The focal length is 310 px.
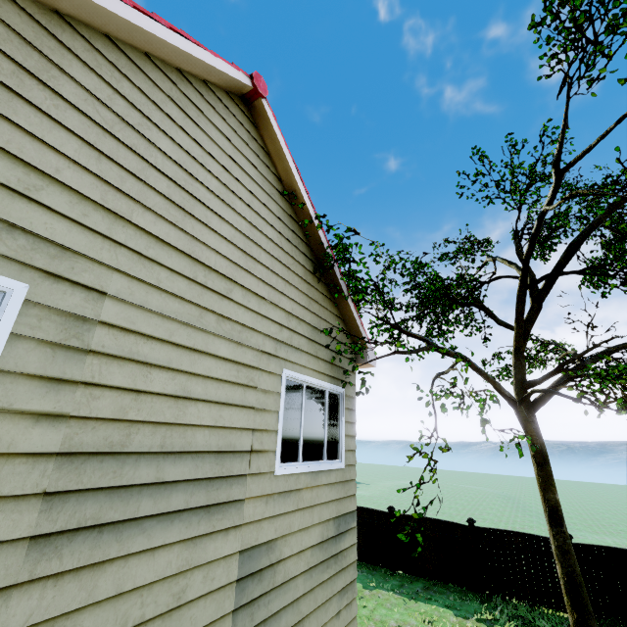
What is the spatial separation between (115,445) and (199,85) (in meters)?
4.30

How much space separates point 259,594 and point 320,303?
415cm

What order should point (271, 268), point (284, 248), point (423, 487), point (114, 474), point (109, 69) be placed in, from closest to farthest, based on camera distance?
1. point (114, 474)
2. point (109, 69)
3. point (271, 268)
4. point (284, 248)
5. point (423, 487)

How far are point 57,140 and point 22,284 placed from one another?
1249mm

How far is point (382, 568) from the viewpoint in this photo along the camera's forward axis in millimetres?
11930

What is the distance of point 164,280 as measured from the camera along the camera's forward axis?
3176 millimetres

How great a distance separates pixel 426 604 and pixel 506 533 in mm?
3519

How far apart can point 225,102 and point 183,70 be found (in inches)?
27.2

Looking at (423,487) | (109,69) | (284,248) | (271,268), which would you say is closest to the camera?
(109,69)

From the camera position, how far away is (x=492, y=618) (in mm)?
8805

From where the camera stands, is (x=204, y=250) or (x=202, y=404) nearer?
(x=202, y=404)

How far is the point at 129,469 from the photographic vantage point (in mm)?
2619

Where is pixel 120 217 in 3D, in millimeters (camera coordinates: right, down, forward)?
(-1796, -896, 2910)

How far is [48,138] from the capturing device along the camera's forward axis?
250cm

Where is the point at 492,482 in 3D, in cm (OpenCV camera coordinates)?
(2597, 2454, 4553)

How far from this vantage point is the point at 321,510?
484cm

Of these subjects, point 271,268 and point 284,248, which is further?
point 284,248

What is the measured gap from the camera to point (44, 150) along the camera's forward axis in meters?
2.47

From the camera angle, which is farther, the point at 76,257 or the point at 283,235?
the point at 283,235

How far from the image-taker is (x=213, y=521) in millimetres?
3201

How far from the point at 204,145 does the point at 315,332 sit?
327 cm

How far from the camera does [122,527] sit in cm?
251

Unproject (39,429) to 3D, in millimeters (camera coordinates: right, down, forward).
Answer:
(-1900, 806, 2176)
